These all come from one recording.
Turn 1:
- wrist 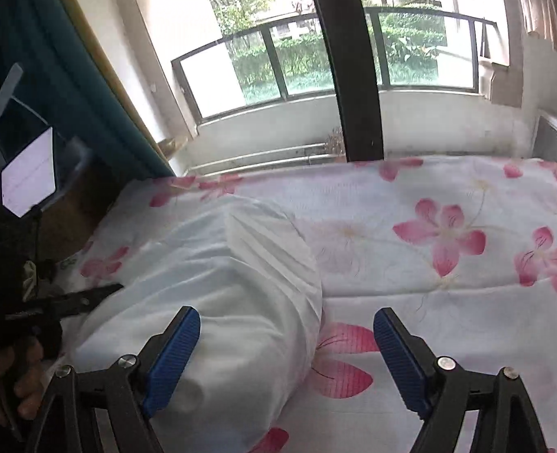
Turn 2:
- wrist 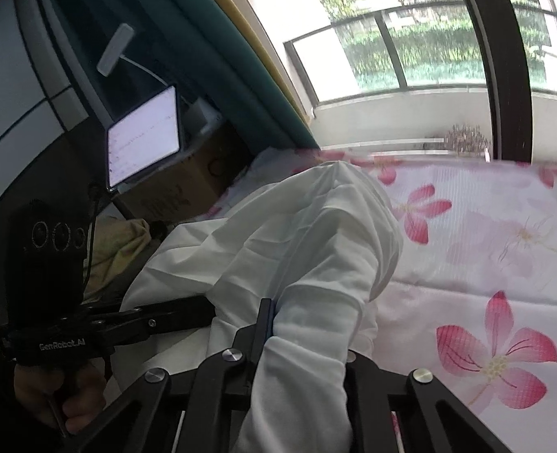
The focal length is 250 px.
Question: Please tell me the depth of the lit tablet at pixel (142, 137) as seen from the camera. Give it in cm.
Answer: 44.7 cm

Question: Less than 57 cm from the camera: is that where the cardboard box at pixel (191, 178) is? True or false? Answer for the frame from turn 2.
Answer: true

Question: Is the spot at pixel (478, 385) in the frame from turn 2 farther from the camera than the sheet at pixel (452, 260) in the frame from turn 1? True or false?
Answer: false

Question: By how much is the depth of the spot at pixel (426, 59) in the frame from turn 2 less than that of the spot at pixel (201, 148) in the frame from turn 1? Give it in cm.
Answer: 80.0 cm

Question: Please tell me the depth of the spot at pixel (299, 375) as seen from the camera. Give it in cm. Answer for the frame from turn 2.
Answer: 7.0 cm

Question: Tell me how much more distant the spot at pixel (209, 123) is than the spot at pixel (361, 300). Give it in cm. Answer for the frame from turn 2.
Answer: 40.3 cm

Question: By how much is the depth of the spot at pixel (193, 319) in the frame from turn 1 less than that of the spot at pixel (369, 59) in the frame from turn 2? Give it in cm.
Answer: 135.4 cm

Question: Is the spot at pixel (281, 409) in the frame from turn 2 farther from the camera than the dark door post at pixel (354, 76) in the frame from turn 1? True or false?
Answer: false

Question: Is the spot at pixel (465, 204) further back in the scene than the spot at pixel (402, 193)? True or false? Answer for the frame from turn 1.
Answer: false

